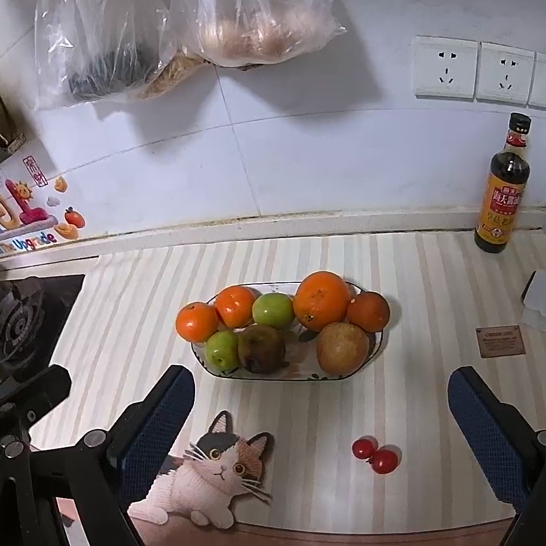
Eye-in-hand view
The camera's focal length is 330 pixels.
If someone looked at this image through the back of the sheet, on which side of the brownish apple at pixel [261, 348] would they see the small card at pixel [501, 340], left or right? left
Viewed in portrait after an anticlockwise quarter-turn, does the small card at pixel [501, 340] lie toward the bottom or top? top
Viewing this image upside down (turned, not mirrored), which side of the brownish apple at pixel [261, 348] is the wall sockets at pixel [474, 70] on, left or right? left
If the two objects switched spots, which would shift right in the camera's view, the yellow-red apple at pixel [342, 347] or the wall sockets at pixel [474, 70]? the yellow-red apple
